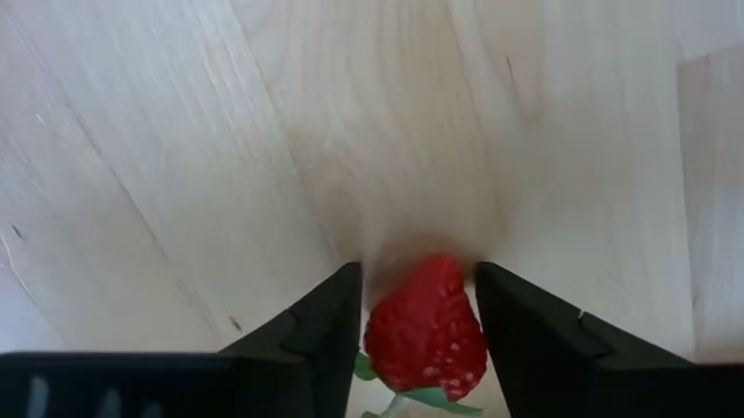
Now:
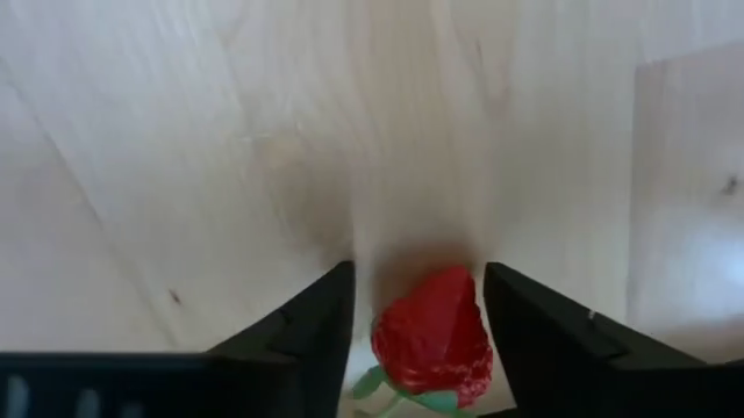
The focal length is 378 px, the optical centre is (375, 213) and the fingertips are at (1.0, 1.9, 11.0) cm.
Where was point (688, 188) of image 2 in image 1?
out of view
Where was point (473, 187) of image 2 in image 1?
[509, 194]
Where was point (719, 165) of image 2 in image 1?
out of view
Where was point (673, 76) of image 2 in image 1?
[718, 69]
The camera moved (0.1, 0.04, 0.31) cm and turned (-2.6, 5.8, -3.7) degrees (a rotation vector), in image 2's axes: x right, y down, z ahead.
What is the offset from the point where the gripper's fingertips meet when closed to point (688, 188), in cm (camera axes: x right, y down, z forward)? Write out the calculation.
In image 1: out of view, so can't triangulate
Depth: about 10.3 cm
Right of the camera: about 8.7 cm
Down from the camera: about -0.7 cm
Offset = (right, down, depth) - fingertips = (8.7, -0.7, 10.3) - (1.0, 1.9, 11.0) = (7.7, -2.6, -0.7) cm
Would closing now pinch that exact spot? no
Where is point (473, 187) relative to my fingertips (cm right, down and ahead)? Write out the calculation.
In image 1: (509, 194)
Lens distortion: small
With the camera's turn undone = (509, 194) rotated by (2.6, -5.8, 3.7) degrees = (469, 185)
Shift in x = 469 - 473 = -4 px, too small to triangulate
Depth: about 9.7 cm
Right of the camera = (x - centre x) * depth / focal length = (473 - 375) * 9.7 / 378 = 2.5 cm
Down from the camera = (y - centre y) * depth / focal length = (187 - 213) * 9.7 / 378 = -0.7 cm
Offset = (right, down, depth) - fingertips = (2.5, -0.7, 9.7) - (1.0, 1.9, 11.0) = (1.5, -2.6, -1.3) cm
Would closing now pinch that exact spot? no
